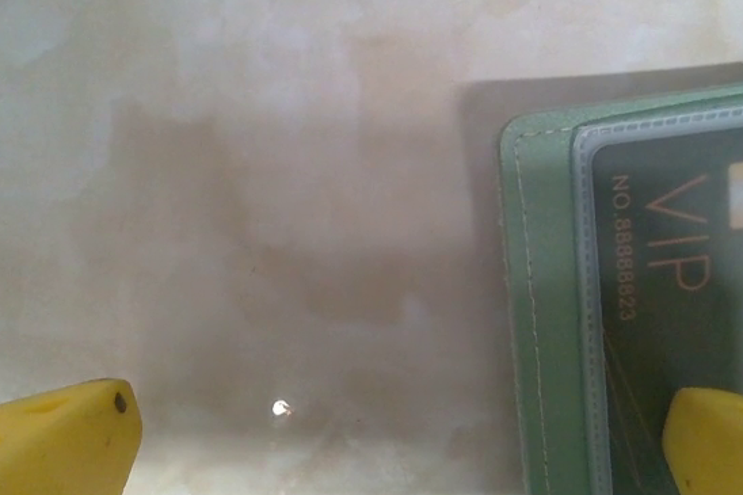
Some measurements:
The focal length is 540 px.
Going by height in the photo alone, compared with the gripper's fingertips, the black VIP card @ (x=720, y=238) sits higher.
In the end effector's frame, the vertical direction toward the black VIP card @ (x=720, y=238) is up.
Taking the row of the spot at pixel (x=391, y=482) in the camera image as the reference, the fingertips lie above it.
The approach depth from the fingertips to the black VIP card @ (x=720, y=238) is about 0.008 m.
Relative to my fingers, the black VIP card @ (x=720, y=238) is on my right.
